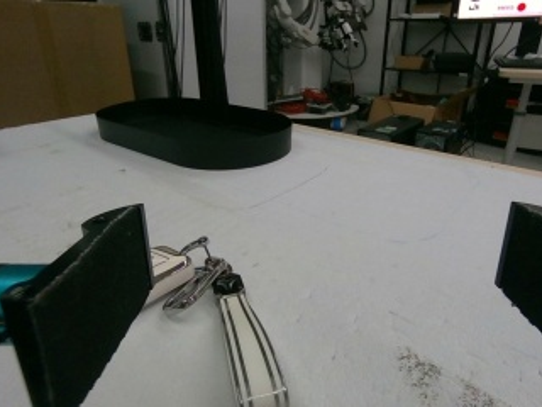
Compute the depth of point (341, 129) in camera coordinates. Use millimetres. ~3142 mm
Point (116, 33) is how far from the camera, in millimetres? ~1930 mm
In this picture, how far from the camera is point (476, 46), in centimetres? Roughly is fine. ~265 cm
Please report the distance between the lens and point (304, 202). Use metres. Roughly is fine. ~0.31 m
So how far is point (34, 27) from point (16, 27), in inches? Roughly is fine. ~3 in
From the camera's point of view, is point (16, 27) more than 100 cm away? Yes
